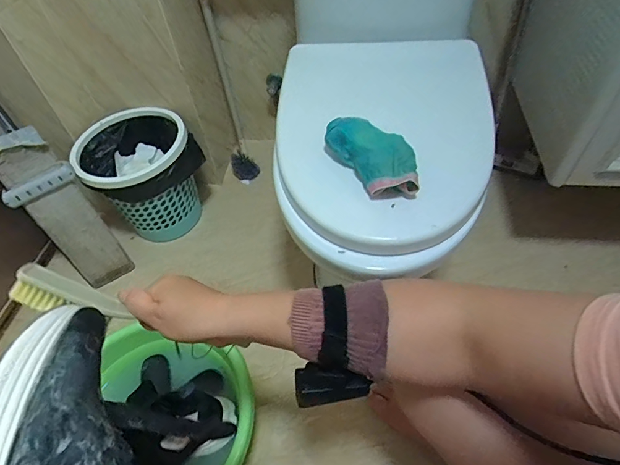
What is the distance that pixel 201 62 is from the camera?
3.273 feet

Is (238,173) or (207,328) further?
(238,173)

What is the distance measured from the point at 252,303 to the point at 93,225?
706mm

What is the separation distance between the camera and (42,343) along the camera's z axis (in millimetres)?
281

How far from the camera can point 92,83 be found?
3.042ft

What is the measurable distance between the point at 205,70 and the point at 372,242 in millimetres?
742

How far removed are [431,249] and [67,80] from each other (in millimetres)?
904

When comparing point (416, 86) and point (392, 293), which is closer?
point (392, 293)

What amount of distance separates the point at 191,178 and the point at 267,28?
16.95 inches

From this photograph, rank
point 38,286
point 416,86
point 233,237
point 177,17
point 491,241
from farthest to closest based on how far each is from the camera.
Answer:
point 233,237 → point 491,241 → point 177,17 → point 416,86 → point 38,286

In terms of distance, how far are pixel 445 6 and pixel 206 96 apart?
607 mm

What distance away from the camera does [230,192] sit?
1.151 m

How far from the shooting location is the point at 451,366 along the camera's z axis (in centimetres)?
33.4

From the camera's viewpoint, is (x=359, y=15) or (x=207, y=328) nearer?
(x=207, y=328)

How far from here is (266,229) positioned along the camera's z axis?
110.7 cm

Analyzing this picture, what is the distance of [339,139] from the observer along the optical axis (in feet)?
1.839

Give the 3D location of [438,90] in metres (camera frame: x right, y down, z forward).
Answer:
(0.228, -0.253, 0.703)

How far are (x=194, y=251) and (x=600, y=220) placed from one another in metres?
1.006

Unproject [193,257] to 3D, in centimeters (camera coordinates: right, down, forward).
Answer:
(-29.9, 6.5, 99.9)

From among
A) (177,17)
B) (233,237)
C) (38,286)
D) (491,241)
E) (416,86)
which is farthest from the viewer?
(233,237)

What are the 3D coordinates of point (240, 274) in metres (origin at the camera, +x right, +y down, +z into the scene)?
(-0.176, 0.107, 0.991)

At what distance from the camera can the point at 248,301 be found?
1.198 feet

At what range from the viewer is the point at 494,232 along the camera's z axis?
3.124ft
